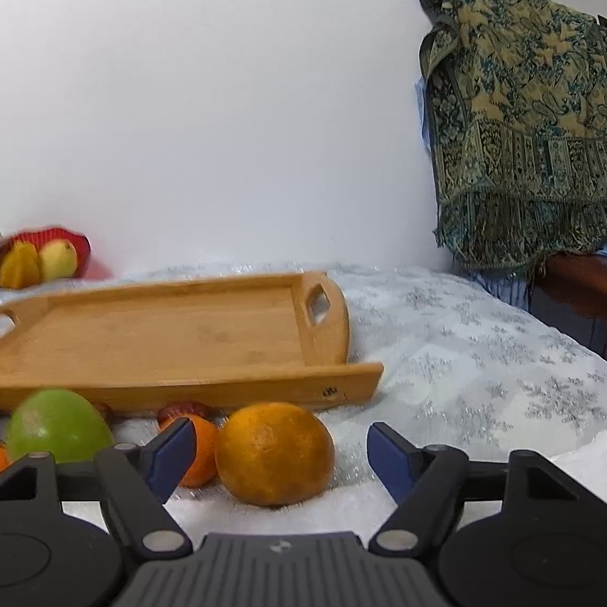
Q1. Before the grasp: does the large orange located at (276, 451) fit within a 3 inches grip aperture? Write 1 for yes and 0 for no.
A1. 1

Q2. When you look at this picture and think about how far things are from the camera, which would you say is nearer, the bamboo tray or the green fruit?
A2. Looks like the green fruit.

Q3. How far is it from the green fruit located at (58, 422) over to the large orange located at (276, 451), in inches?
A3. Close to 3.9 inches.

